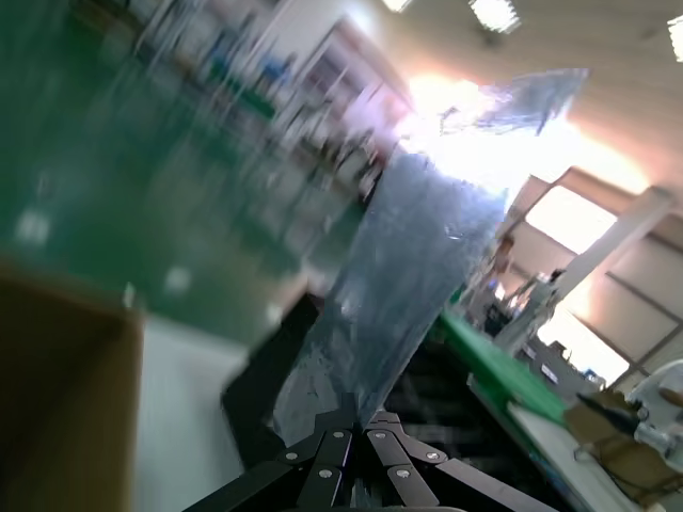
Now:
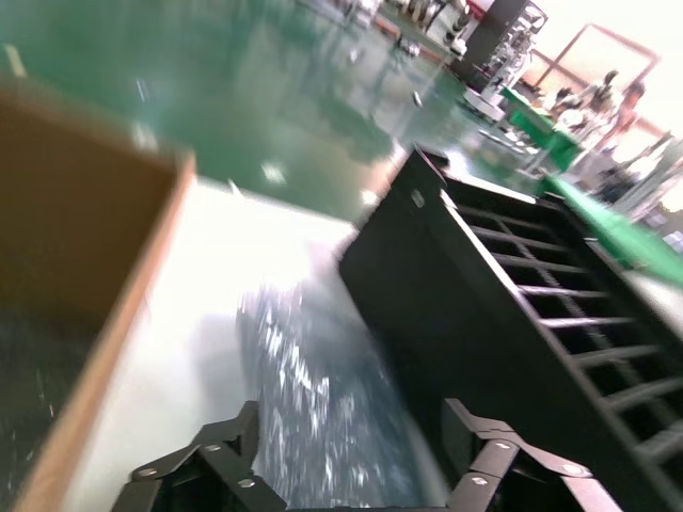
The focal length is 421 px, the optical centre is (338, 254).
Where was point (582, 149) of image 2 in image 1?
[468, 285]
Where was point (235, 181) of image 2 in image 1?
[133, 289]
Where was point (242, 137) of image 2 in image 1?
[148, 243]
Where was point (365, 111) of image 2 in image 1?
[276, 231]
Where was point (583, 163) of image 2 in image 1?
[469, 297]
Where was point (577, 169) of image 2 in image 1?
[464, 302]
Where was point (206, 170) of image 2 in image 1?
[101, 273]
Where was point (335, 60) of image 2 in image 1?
[252, 182]
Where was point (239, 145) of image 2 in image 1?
[143, 251]
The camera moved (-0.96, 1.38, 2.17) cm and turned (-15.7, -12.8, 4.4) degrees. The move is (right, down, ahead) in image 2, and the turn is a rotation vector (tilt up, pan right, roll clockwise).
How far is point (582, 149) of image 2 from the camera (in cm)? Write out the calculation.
In image 1: (468, 285)
Lens distortion: small
Corrected for the turn = (468, 285) rotated by (15.7, 12.8, -4.4) degrees = (583, 150)
Parallax in x = 583 - 582 = 1 px, too small to triangulate
Depth ≈ 493.0 cm
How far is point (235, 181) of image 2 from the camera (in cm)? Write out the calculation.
In image 1: (133, 289)
Lens distortion: small
Corrected for the turn = (133, 289) rotated by (15.7, 12.8, -4.4) degrees = (237, 185)
Parallax in y = 185 - 181 = 4 px, too small to triangulate
Depth ≈ 181.9 cm
